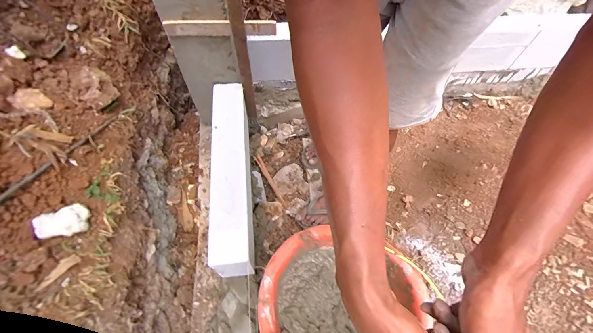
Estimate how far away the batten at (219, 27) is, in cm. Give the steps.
Edges: (164, 28), (276, 28)
Actual size ≈ 31.0 cm
Apparent size = 276 - 164 = 112 px
Focal length ≈ 280 px
Depth = focal length · actual size / apparent size = 280 · 31.0 / 112 = 77.5 cm
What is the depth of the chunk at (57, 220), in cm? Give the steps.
Edges: (33, 232), (90, 213)
Actual size ≈ 14.2 cm
Apparent size = √((90 - 33)² + (232 - 213)²) = 60 px
Depth = focal length · actual size / apparent size = 280 · 14.2 / 60 = 66.3 cm
